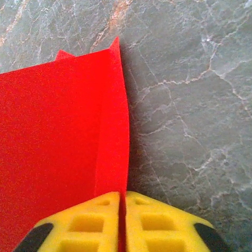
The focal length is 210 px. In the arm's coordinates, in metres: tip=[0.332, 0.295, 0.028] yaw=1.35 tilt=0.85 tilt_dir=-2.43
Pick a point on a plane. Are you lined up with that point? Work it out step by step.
Plane: at (30, 146)
Spot straight below the gripper: (136, 196)
Error right in the image ~ -0.046 m
Error up in the image ~ 0.023 m
Image right, in the arm's axes = (cos(yaw), sin(yaw)) = (cos(1.35), sin(1.35)) = (0.219, 0.976)
Image up, in the arm's axes = (-sin(yaw), cos(yaw)) = (-0.976, 0.219)
Move = error right * image right + error up * image up = -0.046 * (0.219, 0.976) + 0.023 * (-0.976, 0.219) = (-0.033, -0.040) m
Goal = tip + move = (0.332, 0.295) + (-0.033, -0.040) = (0.299, 0.255) m
Length of the move = sqrt((-0.033)**2 + (-0.040)**2) = 0.052 m
Lined up (within 0.02 m)? 0.052 >= 0.02, so no
